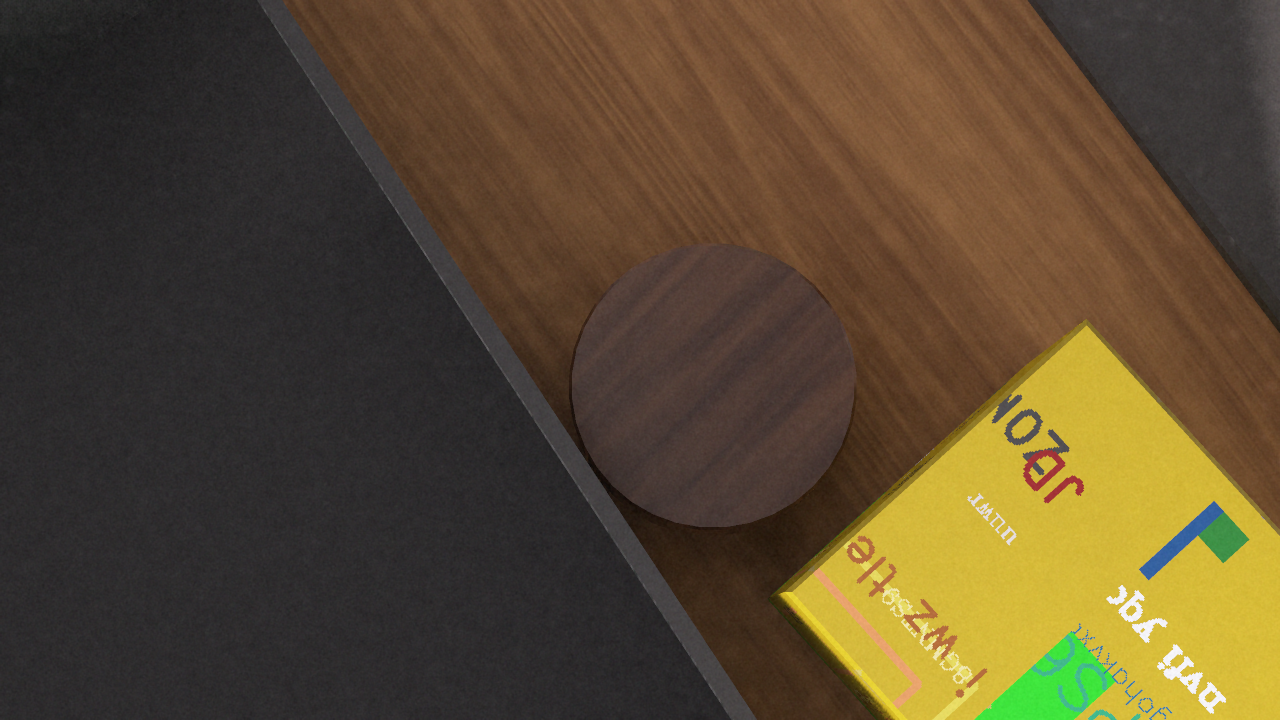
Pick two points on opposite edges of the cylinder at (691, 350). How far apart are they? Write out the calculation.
True size: about 5.0 cm
Opposite edges: (641, 262), (784, 513)
Size in pixels = sqrt((784 - 641)^2 + (513 - 262)^2) = 289 px
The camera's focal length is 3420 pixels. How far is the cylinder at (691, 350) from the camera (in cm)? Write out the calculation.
Depth = focal length * true size / size in pixels = 3420 * 5.0 / 289 = 59.2 cm
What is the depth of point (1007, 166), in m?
0.629
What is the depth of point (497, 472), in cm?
62.2
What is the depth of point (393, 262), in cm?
62.5
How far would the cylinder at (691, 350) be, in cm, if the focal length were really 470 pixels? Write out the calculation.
Depth = focal length * true size / size in pixels = 470 * 5.0 / 289 = 8.1 cm
